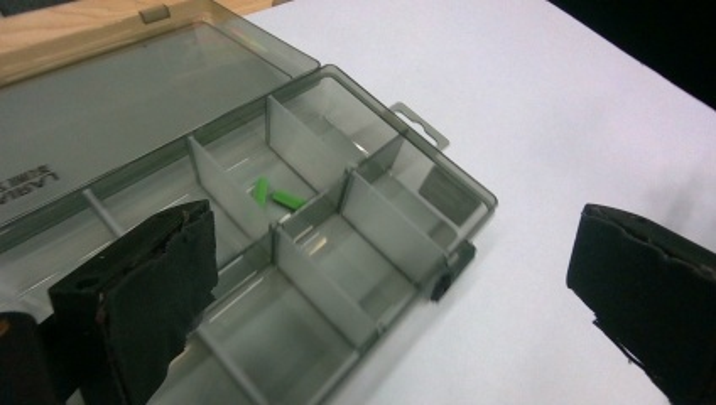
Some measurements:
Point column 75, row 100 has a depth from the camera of 0.216 m.
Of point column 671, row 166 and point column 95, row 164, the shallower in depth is point column 95, row 164.
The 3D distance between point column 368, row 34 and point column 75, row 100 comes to 0.220 m.
